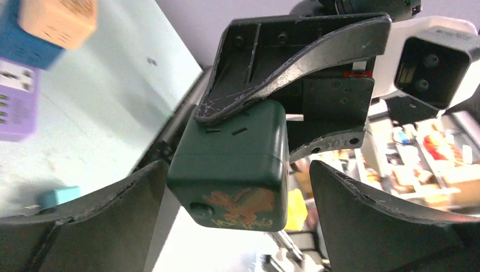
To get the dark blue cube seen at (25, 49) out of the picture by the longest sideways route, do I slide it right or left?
right
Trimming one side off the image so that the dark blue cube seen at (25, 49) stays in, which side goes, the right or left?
right
